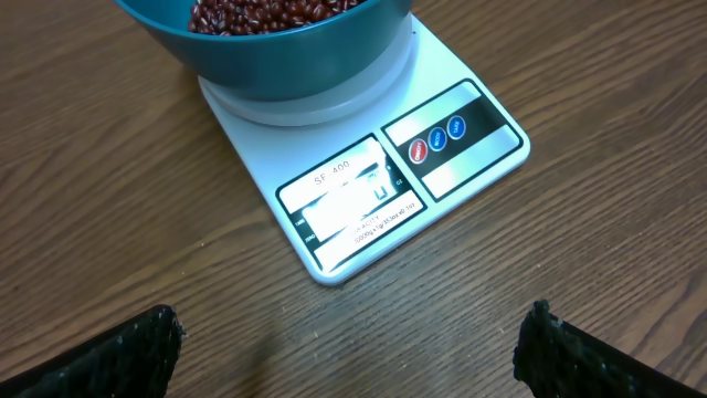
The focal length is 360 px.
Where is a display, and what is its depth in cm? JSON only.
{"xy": [347, 202], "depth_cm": 20.2}
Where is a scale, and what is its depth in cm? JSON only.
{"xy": [369, 155], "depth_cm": 21.1}
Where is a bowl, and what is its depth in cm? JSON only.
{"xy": [283, 65], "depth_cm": 15.9}
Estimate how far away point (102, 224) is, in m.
0.23
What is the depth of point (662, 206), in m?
0.21
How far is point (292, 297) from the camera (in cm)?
20.1
